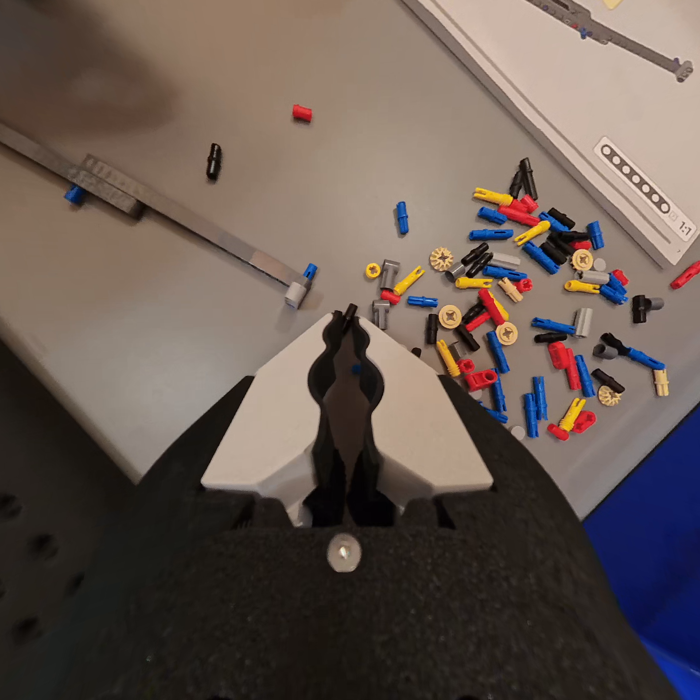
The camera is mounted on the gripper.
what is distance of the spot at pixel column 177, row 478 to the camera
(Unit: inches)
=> 2.6 in
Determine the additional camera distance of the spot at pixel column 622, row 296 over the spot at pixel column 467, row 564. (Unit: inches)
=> 4.7 in
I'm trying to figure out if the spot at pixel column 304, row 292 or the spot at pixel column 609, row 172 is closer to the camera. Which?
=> The spot at pixel column 304, row 292
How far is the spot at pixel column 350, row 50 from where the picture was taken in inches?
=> 6.4 in
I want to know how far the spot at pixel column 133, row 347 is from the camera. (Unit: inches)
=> 5.6 in
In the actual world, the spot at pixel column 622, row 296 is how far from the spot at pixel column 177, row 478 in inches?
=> 9.0 in
